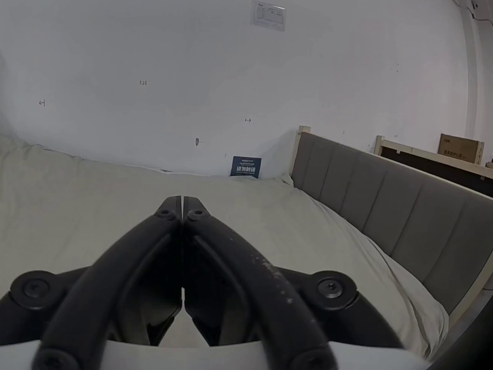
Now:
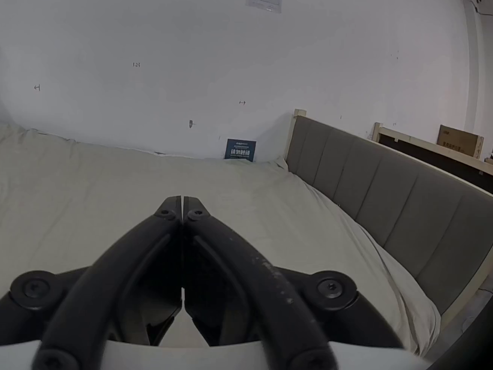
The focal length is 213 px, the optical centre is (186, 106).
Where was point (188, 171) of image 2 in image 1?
[196, 188]
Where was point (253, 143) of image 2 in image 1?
[258, 160]
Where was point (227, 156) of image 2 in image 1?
[233, 173]
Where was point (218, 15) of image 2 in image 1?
[223, 34]
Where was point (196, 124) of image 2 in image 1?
[202, 142]
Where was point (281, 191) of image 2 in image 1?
[288, 206]
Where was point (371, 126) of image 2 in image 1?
[373, 139]
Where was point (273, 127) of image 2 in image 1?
[278, 144]
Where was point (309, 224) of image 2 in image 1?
[317, 237]
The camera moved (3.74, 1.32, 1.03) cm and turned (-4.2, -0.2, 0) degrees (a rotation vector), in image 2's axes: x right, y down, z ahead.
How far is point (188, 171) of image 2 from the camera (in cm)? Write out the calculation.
Match in image 1: (196, 188)
Lens distortion: small
Corrected for the turn = (196, 188) rotated by (4.2, 0.2, 0) degrees = (196, 171)
Disparity in x = 196 - 188 = 8 px, too small to triangulate
Estimated depth ≈ 94.1 cm
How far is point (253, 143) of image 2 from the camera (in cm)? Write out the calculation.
Match in image 1: (258, 160)
Lens distortion: small
Corrected for the turn = (258, 160) rotated by (4.2, 0.2, 0) degrees = (258, 144)
Disparity in x = 258 - 253 = 5 px, too small to triangulate
Estimated depth ≈ 119.0 cm
